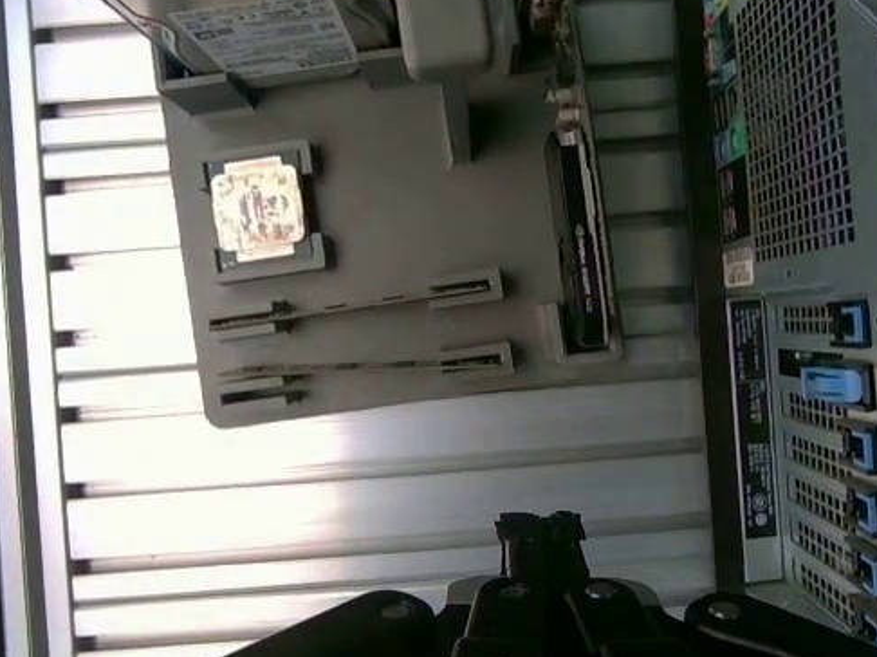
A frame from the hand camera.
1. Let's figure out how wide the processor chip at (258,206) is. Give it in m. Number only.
0.045
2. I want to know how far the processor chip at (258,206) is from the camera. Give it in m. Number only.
0.348
